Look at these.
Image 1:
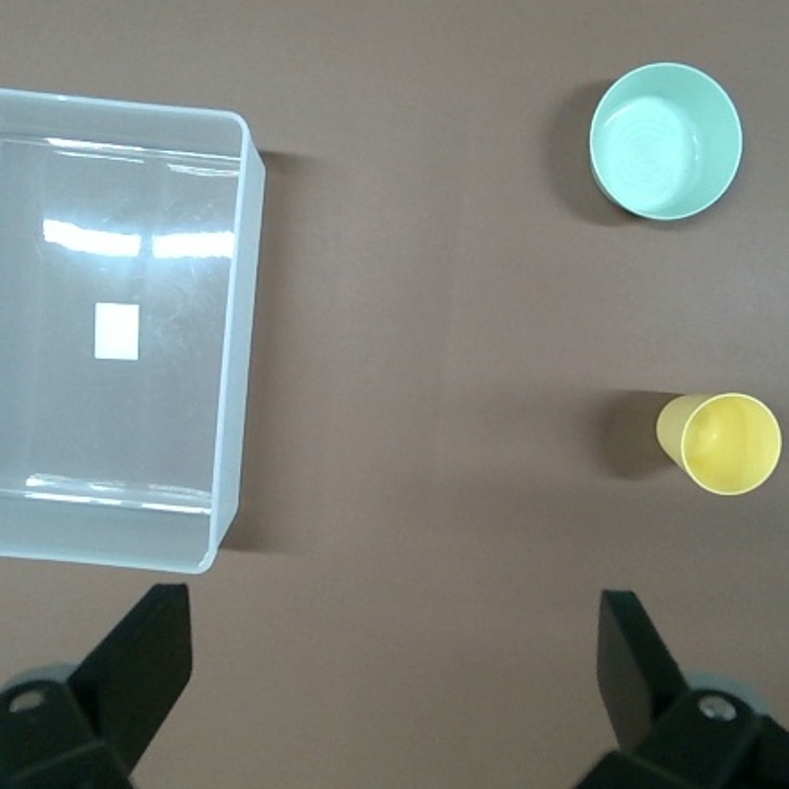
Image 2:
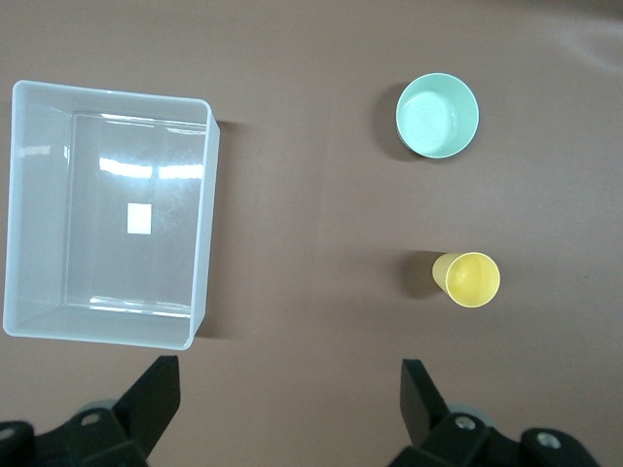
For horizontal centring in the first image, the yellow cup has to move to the left.
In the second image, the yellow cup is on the right.
